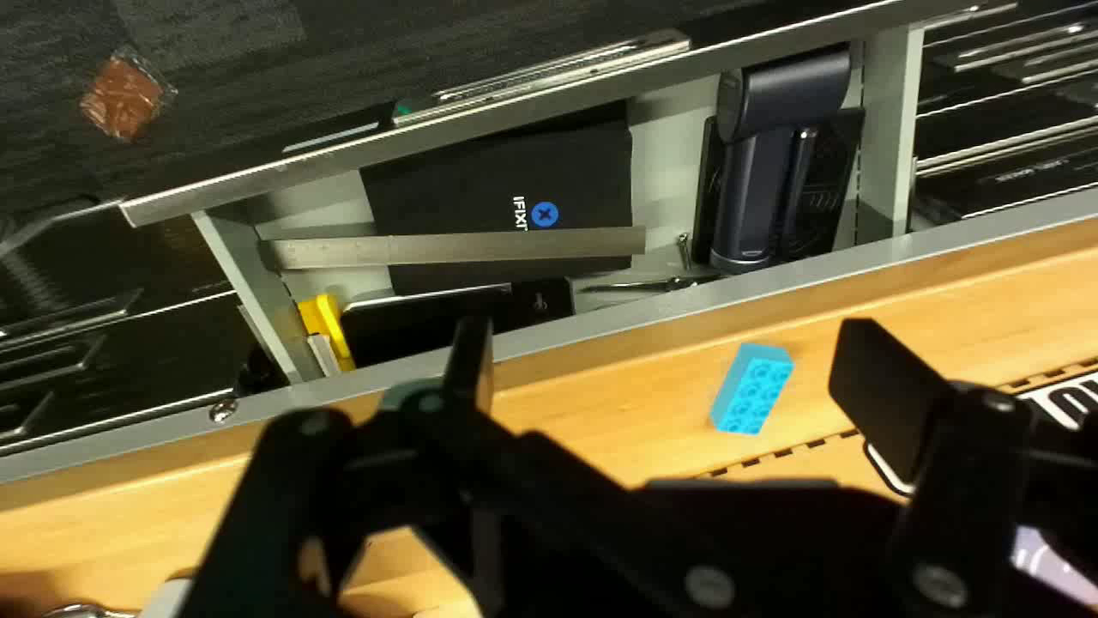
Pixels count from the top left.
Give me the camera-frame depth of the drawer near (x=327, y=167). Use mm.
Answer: Around 449mm
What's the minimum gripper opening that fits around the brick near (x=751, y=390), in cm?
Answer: Around 4.0cm
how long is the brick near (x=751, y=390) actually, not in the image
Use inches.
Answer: Around 2.9in
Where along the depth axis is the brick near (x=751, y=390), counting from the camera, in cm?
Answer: Around 45.2cm
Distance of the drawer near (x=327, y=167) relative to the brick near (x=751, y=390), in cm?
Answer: Around 34.3cm
